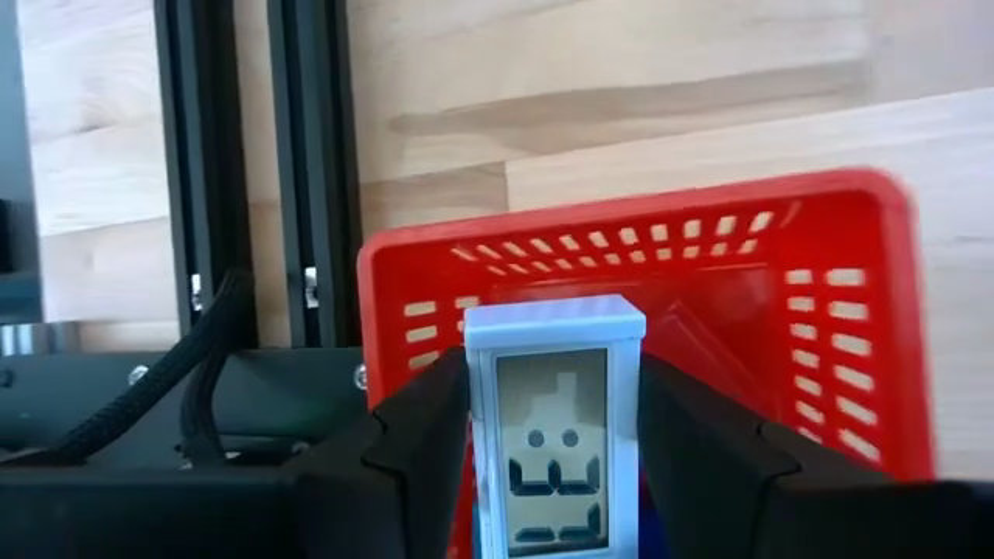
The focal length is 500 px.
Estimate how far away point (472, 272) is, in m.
0.150
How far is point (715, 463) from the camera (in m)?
0.069
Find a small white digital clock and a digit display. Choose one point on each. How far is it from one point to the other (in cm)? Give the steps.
Small white digital clock: at (553, 350), depth ≈ 9.6 cm
Digit display: at (550, 382), depth ≈ 9.8 cm
Difference across the image ≈ 0.7 cm
Depth difference = 9.8 − 9.6 = 0.2 cm
Straight-line distance = √(difference across the image² + depth difference²) = √(0.7² + 0.2²) = 0.7 cm
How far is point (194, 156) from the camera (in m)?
0.190
